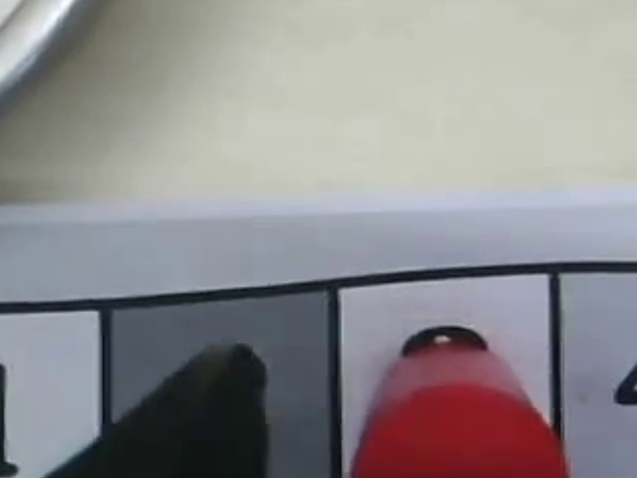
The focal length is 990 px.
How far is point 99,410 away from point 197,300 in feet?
0.10

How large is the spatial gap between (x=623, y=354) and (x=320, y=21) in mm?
94

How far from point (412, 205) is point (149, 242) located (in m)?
0.05

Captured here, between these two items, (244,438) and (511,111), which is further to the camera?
(511,111)

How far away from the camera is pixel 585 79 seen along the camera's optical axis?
0.659ft

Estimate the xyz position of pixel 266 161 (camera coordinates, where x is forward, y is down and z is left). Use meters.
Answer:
(0.207, -0.016, 0.011)

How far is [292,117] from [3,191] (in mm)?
60

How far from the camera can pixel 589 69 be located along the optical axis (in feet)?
0.66

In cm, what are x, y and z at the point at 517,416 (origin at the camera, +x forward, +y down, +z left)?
(15.0, 2.7, -3.0)

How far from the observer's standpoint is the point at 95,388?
0.21 m

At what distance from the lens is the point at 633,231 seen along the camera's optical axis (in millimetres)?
200

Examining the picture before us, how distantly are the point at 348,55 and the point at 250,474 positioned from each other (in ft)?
0.36

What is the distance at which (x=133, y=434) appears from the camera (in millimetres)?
95

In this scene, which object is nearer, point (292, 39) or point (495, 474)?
point (495, 474)

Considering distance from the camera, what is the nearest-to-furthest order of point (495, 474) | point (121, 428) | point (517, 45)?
point (121, 428) → point (495, 474) → point (517, 45)

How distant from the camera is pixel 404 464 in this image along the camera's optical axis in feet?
0.49

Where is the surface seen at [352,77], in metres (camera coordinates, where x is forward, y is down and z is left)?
(0.205, -0.034, -0.007)

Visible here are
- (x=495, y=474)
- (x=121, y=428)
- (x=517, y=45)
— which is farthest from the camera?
(x=517, y=45)

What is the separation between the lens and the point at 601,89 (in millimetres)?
201

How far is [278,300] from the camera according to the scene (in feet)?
0.68

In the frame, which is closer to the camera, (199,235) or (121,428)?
(121,428)

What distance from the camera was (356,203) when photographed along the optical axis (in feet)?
0.67
